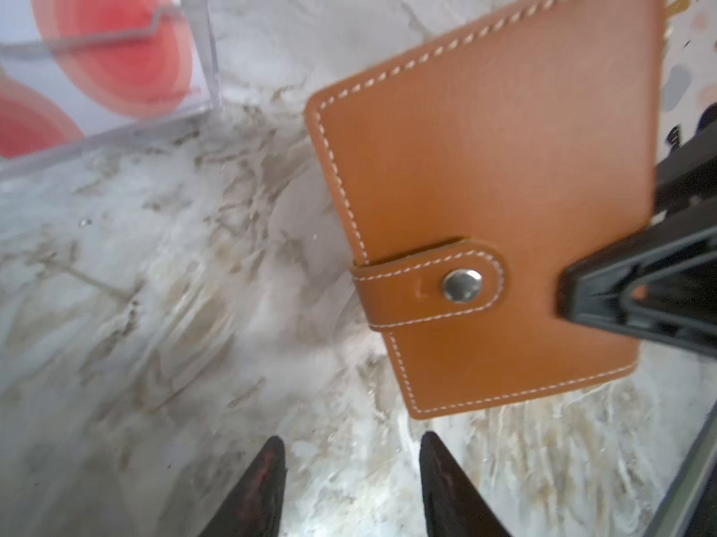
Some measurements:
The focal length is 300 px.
1. Need the closer of the snap located at x=463, y=285 and the surface at x=293, y=429 to the camera.
the snap located at x=463, y=285
2. Based on this photo, what's the distance between the strap located at x=392, y=287 and the snap located at x=463, y=285?
around 2 centimetres
3. For the surface at x=174, y=52 and the surface at x=133, y=432, whose distance to the camera is larger?
the surface at x=174, y=52
4. Report the point-to-point distance between the surface at x=133, y=462 and the surface at x=533, y=27.
around 17 centimetres
5. camera to the strap located at x=392, y=287 distance pls
around 9 centimetres
6. Does the camera see the surface at x=533, y=27 from a shorter distance than the surface at x=133, y=462? True or false?
true
7. Compute the depth of the surface at x=598, y=226 in camera coordinates.
around 8 centimetres
8. What is the direct line distance between the surface at x=133, y=432 and the surface at x=455, y=129?
around 14 centimetres
